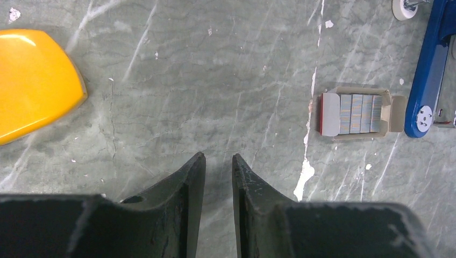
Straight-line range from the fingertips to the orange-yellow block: 10.1 cm.
